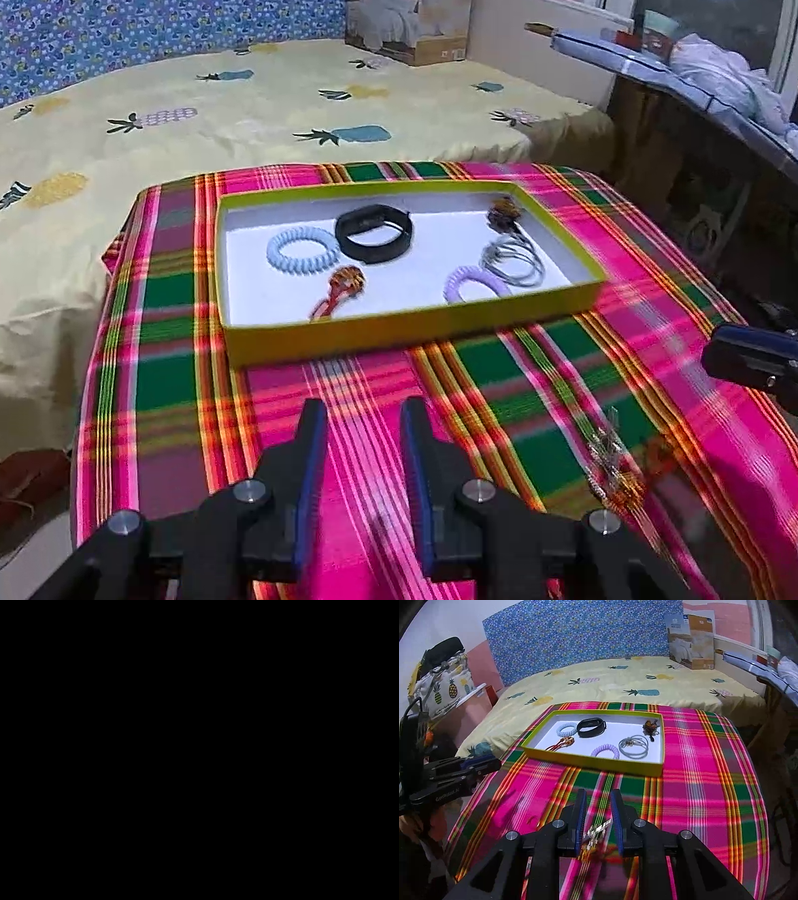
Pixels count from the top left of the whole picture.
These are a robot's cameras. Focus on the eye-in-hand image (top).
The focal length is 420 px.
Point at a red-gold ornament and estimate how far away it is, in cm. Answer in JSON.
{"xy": [341, 289], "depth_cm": 27.9}
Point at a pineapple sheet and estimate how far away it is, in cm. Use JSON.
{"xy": [95, 160], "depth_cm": 58.6}
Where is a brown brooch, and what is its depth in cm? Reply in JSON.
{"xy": [503, 214], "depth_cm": 36.1}
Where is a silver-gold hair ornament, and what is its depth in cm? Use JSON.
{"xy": [612, 467], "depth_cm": 20.1}
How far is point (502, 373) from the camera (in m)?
0.250
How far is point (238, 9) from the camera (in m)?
1.129
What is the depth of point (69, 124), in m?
0.720
